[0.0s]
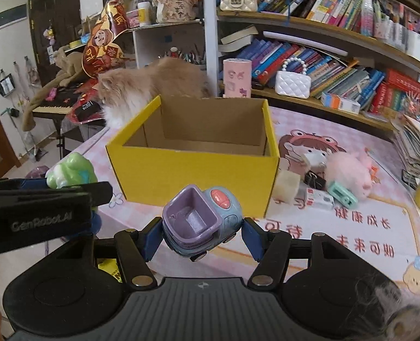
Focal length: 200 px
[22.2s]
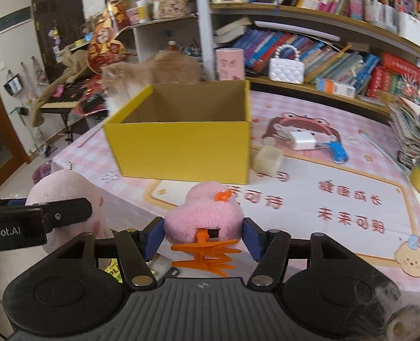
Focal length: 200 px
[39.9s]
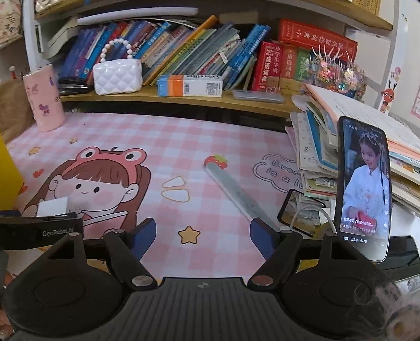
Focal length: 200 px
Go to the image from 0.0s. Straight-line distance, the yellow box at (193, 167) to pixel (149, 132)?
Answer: 18.2 centimeters
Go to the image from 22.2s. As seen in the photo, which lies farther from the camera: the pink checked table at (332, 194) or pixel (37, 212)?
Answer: the pink checked table at (332, 194)
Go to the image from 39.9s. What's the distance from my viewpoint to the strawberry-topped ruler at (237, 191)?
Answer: 28.6 centimeters
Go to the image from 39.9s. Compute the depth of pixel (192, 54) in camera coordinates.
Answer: 42.8 centimeters
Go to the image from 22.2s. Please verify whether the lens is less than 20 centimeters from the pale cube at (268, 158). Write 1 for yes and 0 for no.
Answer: 0
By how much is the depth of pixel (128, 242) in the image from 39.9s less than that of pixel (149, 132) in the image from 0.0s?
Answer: 31.3 centimeters
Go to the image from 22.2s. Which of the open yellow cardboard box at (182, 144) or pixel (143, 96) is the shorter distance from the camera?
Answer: the open yellow cardboard box at (182, 144)
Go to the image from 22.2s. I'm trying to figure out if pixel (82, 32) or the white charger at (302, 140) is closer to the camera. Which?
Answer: the white charger at (302, 140)
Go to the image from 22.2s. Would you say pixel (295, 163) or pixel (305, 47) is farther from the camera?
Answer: pixel (305, 47)
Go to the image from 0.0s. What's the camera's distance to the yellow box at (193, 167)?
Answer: 27.1 centimeters
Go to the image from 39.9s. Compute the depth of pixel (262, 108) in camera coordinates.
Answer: 42.7 centimeters
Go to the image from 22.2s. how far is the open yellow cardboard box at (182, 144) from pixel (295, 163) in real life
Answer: 22.3 centimeters
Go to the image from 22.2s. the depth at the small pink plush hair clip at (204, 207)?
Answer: 13.2 centimeters
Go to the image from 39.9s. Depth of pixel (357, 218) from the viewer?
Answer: 15.8 centimeters
